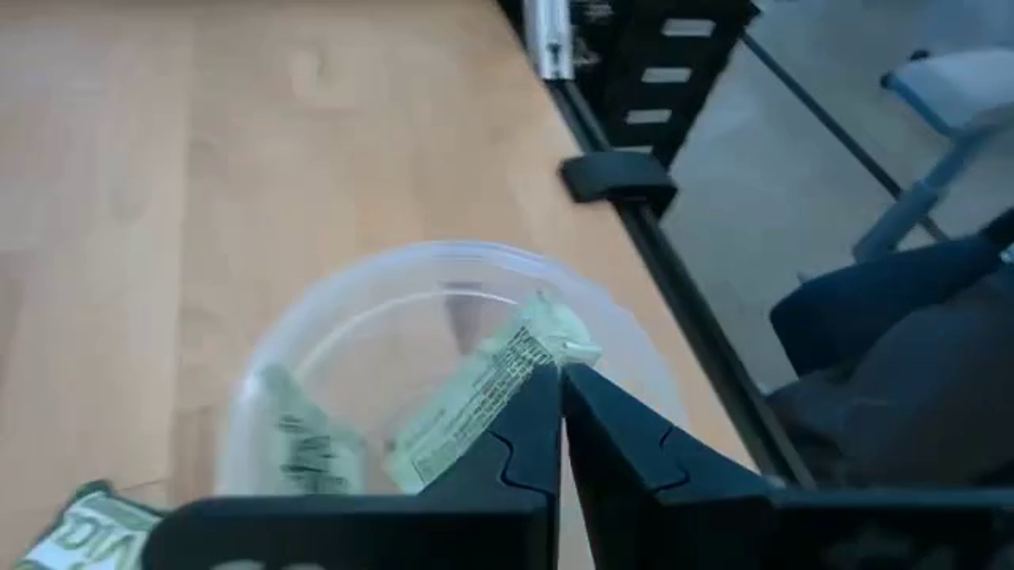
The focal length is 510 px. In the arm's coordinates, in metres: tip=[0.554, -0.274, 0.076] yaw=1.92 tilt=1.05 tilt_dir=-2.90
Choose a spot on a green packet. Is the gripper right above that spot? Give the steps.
Green packet: at (92, 539)
Where the gripper would land: (504, 488)
Gap right in the picture ≈ -0.108 m
Gap up in the picture ≈ -0.020 m
Picture right, in the arm's axes = (cos(yaw), sin(yaw)) = (cos(1.92), sin(1.92)) = (-0.342, 0.940)
Picture up, in the arm's axes = (-sin(yaw), cos(yaw)) = (-0.940, -0.342)
Move = gap right × picture right + gap up × picture up = -0.108 × (-0.342, 0.940) + (-0.020) × (-0.940, -0.342) = (0.056, -0.095) m
Target = tip + move = (0.554, -0.274) + (0.056, -0.095) = (0.610, -0.369) m
Length of the move = √(0.056² + (-0.095)²) = 0.110 m
Lined up (within 0.02 m)? 0.110 ≥ 0.02, so no
